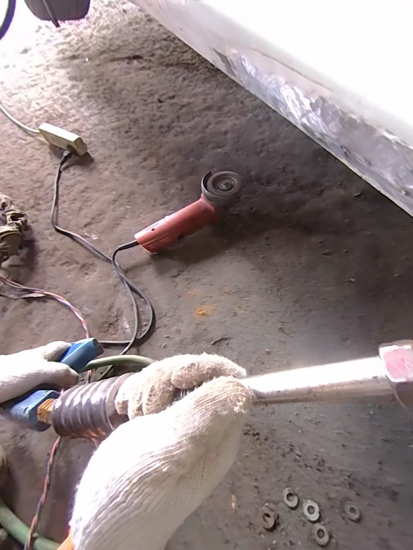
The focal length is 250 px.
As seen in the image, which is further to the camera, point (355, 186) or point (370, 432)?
point (355, 186)

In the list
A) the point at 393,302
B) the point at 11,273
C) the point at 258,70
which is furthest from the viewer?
the point at 11,273

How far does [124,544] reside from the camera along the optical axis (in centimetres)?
12.8

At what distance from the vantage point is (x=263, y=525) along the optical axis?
1.296 feet

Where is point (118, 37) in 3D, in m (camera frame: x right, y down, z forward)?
(-0.360, -0.974, 1.045)

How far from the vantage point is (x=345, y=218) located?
2.140ft

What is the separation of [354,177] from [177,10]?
2.231 feet

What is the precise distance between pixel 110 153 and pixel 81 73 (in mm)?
470

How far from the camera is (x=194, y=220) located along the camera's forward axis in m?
0.603

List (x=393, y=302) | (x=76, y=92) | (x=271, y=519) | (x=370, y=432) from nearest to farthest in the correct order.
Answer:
(x=271, y=519), (x=370, y=432), (x=393, y=302), (x=76, y=92)

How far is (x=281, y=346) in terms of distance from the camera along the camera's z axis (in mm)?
519

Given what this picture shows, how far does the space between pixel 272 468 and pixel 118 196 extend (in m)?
0.710

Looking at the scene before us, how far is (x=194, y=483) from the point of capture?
13.5 cm

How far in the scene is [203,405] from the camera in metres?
0.129

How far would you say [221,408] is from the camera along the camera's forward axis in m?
0.128

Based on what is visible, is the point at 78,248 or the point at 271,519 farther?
the point at 78,248

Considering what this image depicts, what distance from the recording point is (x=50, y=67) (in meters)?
1.007

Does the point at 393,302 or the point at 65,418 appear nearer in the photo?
the point at 65,418

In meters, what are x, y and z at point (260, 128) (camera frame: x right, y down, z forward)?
(0.172, -0.471, 0.818)

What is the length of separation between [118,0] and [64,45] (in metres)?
0.385

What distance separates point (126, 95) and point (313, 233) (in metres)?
0.812

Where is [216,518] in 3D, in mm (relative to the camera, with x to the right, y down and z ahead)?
(16, 381, 399)

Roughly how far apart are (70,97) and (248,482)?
1.233 meters
